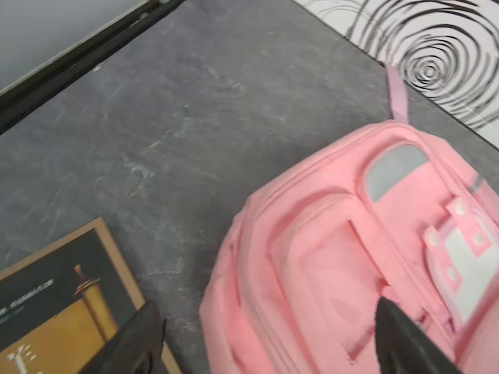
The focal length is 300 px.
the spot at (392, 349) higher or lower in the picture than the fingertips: lower
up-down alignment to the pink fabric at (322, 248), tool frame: 0.092 meters down
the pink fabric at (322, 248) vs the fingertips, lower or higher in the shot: higher
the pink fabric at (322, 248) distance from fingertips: 0.157 meters
